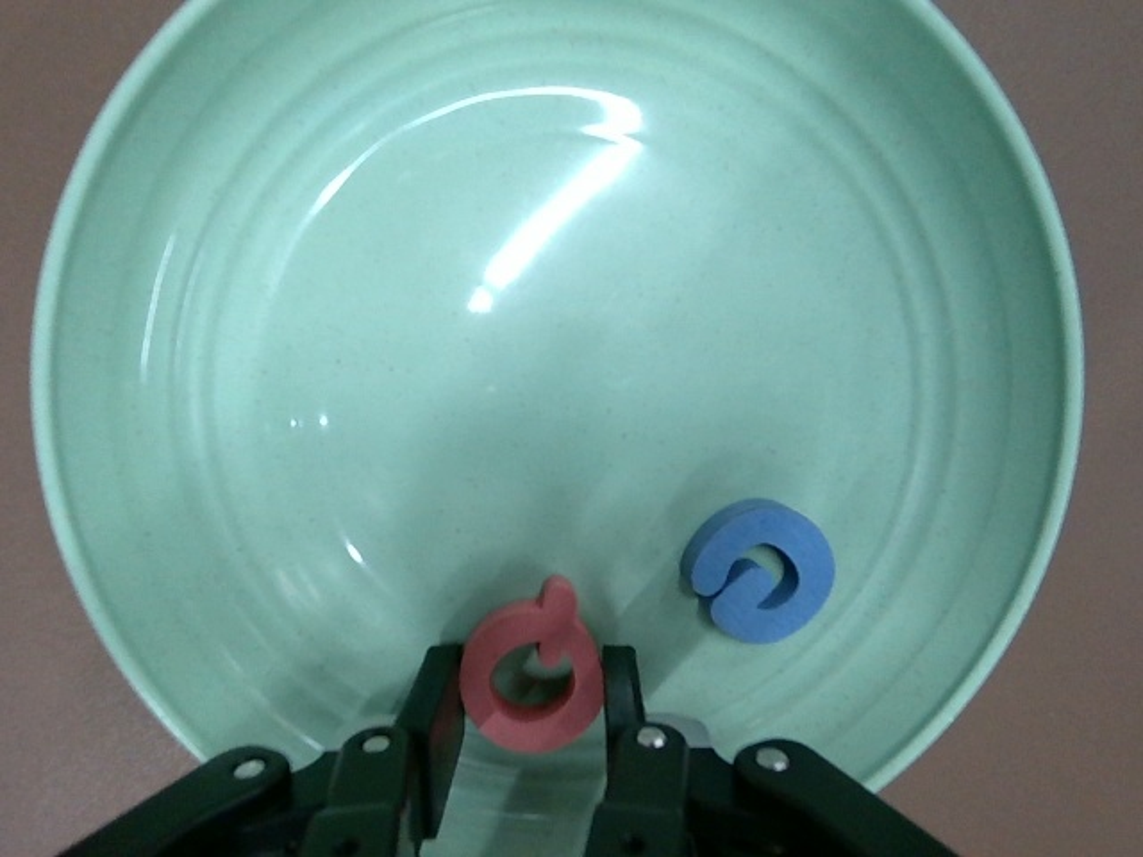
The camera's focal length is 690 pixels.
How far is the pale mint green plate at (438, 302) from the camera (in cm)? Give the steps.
Actual span ≈ 20.3 cm
Edges: (34, 393), (1079, 393)
Span in pixels = 1079 - 34 = 1045 px
Depth = focal length * actual span / span in pixels = 690 * 20.3 / 1045 = 13.4 cm
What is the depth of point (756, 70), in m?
0.140
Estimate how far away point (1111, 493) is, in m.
0.165
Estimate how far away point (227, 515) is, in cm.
14.9
